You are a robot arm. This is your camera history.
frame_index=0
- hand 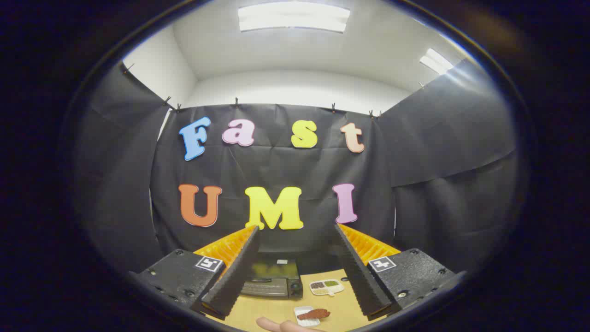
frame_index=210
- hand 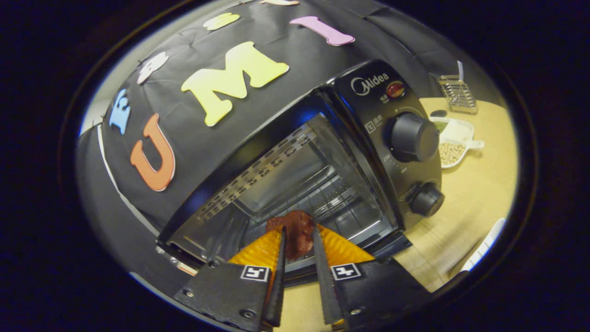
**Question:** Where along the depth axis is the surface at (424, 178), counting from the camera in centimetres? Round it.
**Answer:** 9 centimetres.

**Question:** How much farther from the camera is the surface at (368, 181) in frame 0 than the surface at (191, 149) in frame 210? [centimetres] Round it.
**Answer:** 58 centimetres.

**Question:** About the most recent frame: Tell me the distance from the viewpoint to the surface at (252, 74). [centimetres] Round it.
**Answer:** 41 centimetres.

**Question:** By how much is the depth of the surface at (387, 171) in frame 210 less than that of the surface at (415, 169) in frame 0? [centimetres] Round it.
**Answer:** 73 centimetres.

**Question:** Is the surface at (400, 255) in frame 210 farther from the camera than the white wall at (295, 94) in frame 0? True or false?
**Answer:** False.

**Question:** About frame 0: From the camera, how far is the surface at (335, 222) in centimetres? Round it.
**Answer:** 91 centimetres.

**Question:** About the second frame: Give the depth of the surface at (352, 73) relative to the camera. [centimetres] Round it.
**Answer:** 7 centimetres.

